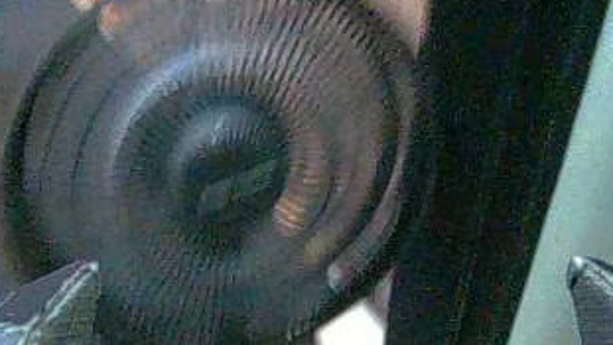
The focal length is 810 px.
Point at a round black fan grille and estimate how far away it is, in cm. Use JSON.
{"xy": [209, 140], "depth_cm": 54.1}
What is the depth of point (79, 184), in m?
0.532
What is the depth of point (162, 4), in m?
0.498
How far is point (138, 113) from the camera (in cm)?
52.2
